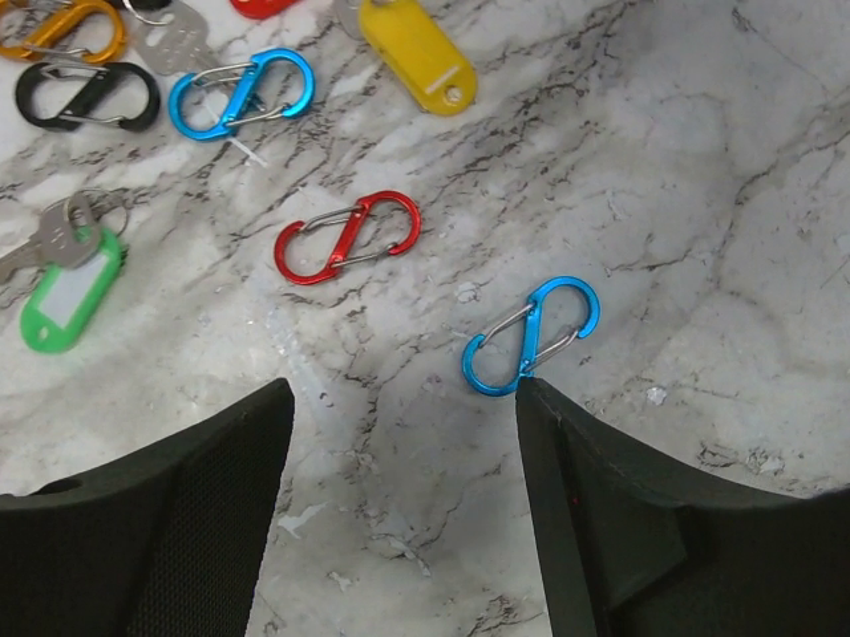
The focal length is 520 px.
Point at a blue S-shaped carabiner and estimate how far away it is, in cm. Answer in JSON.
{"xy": [533, 312], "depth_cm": 17.5}
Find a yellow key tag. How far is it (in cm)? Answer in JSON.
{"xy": [408, 40], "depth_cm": 17.3}
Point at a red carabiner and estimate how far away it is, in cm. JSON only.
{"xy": [359, 211], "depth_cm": 17.4}
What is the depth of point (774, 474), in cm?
17.6
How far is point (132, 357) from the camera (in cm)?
18.2
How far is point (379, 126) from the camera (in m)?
0.180
